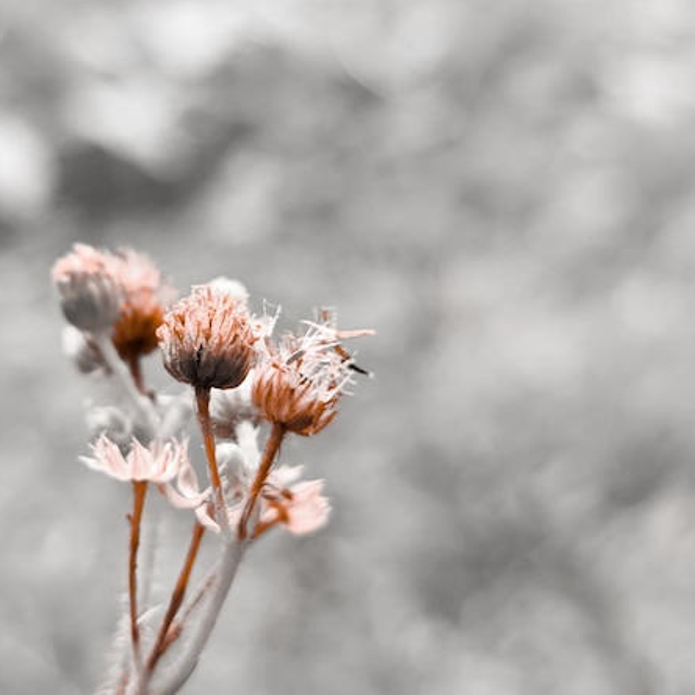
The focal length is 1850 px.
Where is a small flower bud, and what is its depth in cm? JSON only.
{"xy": [138, 304], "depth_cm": 18.5}
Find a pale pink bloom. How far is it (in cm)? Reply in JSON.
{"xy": [138, 459], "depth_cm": 16.3}
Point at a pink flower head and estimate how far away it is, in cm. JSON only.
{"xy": [304, 379], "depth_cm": 16.3}
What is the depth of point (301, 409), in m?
0.16
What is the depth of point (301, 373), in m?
0.16
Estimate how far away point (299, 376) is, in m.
0.16
